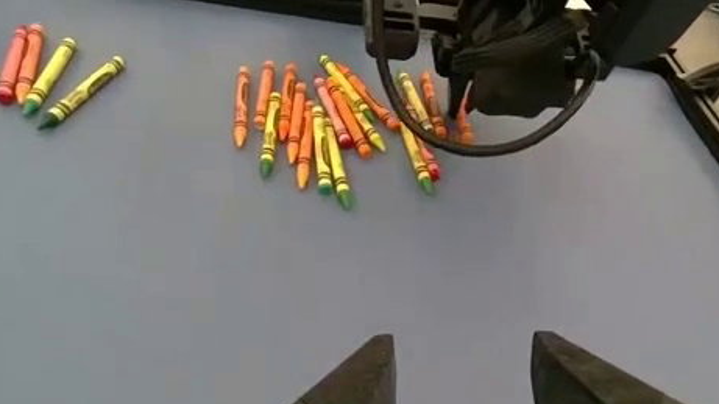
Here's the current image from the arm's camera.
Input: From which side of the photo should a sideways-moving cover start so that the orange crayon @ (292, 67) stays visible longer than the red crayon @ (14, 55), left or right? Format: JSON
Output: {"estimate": "left"}
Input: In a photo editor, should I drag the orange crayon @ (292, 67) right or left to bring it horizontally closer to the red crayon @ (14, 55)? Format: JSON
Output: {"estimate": "left"}
